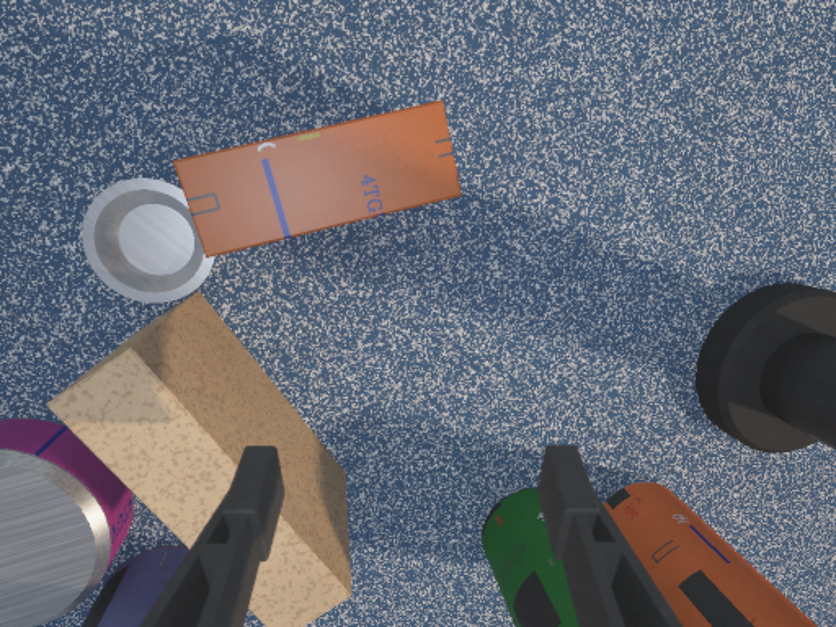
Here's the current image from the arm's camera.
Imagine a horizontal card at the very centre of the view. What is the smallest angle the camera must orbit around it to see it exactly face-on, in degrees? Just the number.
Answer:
17
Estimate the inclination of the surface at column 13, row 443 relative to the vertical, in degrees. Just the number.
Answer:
1
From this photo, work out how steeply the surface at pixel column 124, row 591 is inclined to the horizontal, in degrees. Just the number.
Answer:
90
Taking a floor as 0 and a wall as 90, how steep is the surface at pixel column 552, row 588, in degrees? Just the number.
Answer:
90
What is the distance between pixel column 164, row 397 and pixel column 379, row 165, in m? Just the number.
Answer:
0.10
